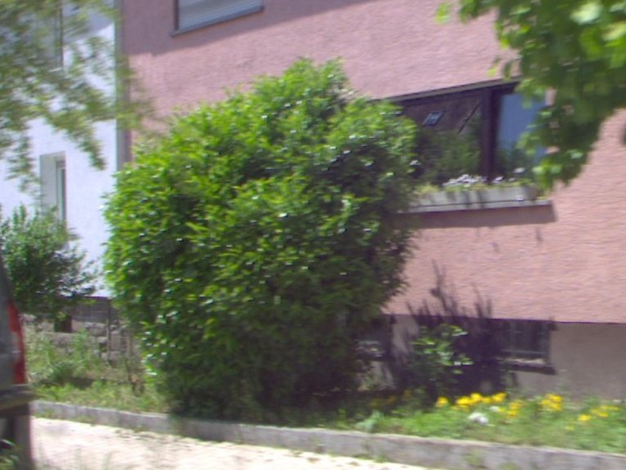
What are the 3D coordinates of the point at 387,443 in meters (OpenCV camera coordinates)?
(0.58, 1.57, 6.25)

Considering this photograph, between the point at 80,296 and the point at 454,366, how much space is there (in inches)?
265

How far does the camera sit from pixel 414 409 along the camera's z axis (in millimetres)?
6919

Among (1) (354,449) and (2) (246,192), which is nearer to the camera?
(1) (354,449)

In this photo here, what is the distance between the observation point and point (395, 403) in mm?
7390

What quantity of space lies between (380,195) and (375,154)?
41cm

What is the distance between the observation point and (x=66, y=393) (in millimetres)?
9922

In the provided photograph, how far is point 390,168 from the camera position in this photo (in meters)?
8.03

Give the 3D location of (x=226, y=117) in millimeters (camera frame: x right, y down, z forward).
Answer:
(-778, -1045, 7998)

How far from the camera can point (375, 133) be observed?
796 centimetres

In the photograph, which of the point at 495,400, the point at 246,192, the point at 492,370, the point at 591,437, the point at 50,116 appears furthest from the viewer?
the point at 492,370

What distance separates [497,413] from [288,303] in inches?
82.7

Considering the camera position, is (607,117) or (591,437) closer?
(607,117)

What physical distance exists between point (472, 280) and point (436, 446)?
10.9 feet

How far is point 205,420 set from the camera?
7.87 m

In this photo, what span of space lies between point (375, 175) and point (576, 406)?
2.92 m

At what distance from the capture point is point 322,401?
26.6 ft

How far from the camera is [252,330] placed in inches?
293

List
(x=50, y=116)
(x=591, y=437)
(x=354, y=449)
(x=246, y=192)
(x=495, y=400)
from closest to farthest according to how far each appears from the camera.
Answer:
1. (x=50, y=116)
2. (x=591, y=437)
3. (x=354, y=449)
4. (x=495, y=400)
5. (x=246, y=192)

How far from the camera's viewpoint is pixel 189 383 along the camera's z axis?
7.97 meters

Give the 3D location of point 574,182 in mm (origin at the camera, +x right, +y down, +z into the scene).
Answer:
(1788, -361, 5372)

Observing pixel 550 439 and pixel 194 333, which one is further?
pixel 194 333

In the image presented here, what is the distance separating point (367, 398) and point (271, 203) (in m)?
2.16
